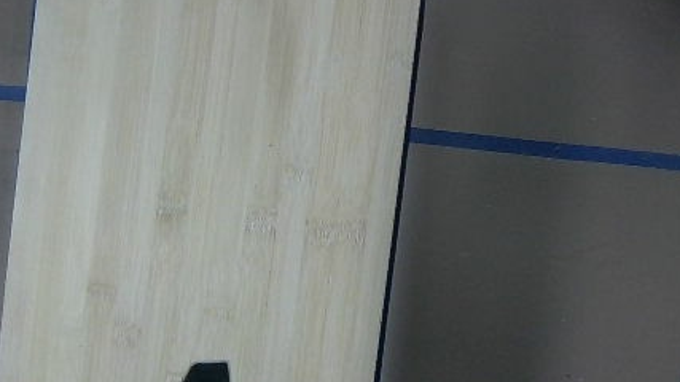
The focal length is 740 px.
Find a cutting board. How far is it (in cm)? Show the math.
Location: (215, 118)
Edges: (15, 198), (390, 242)
Span in pixels = √((390 − 15)² + (242 − 198)²) = 378 px
Physical span ≈ 24.2 cm
Distance from the camera = focal length × physical span / span in pixels = 740 × 24.2 / 378 = 47.4 cm
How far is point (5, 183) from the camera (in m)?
0.48
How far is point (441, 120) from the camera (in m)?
0.48
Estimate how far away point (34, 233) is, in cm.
47.3
